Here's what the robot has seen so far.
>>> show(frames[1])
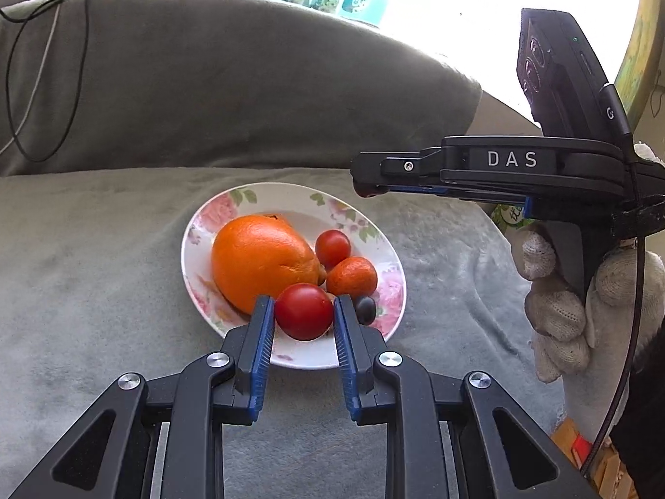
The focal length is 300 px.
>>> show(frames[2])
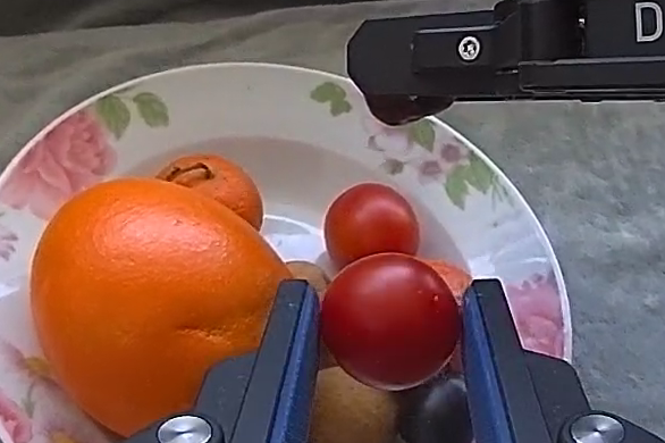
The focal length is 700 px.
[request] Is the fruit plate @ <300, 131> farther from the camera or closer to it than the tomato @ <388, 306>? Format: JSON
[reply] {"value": "farther"}
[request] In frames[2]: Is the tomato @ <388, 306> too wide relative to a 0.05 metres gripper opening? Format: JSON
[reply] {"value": false}
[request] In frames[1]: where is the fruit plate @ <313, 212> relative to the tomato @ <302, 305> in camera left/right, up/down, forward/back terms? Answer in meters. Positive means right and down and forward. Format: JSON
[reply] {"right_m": 0.010, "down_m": -0.045, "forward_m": 0.169}
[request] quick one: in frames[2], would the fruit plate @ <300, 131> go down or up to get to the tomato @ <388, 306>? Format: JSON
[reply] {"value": "down"}
